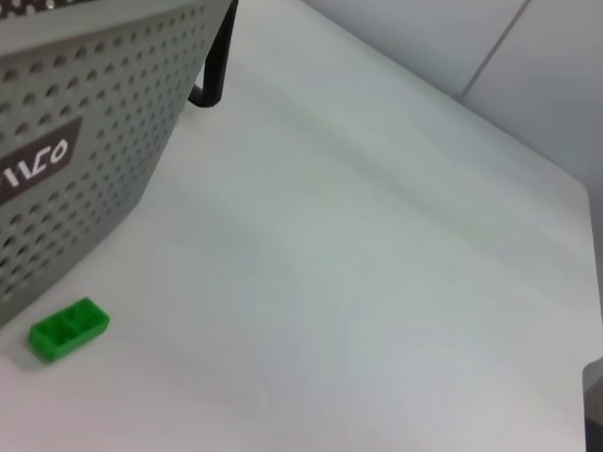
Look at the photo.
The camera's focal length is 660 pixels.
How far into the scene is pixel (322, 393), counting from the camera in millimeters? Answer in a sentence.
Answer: In this image, the depth of pixel (322, 393) is roughly 348 millimeters.
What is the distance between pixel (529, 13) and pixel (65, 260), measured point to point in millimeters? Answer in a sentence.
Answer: The distance of pixel (529, 13) from pixel (65, 260) is about 688 millimeters.
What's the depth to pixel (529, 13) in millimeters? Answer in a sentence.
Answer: From where the picture was taken, pixel (529, 13) is about 807 millimeters away.
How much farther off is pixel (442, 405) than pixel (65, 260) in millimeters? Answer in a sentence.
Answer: Subtracting the depth of pixel (65, 260) from that of pixel (442, 405) gives 85 millimeters.
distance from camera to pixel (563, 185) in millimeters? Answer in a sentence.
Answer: From the viewpoint of this photo, pixel (563, 185) is 815 millimeters away.
